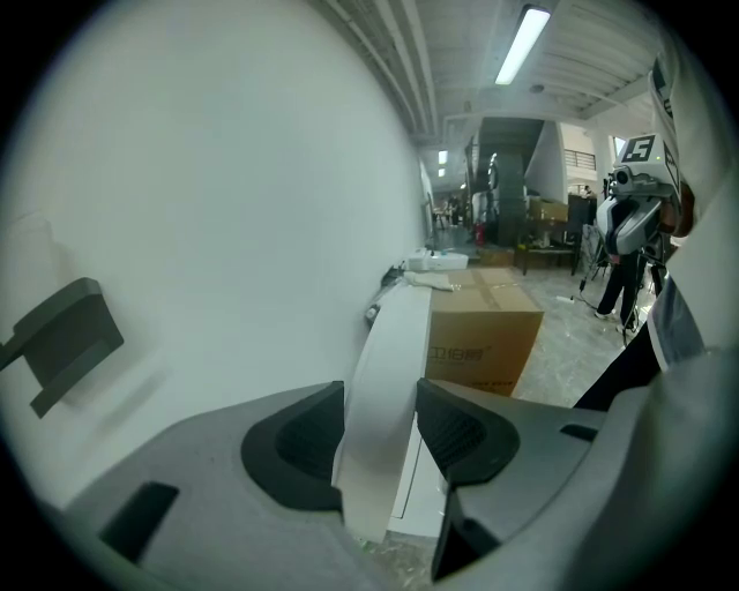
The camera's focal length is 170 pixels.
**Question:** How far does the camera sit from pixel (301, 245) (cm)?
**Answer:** 45.9 cm

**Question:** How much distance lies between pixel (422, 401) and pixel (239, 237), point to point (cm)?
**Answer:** 40.6 cm

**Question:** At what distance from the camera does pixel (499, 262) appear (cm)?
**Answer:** 271.7 cm

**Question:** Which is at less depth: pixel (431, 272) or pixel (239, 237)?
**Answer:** pixel (239, 237)

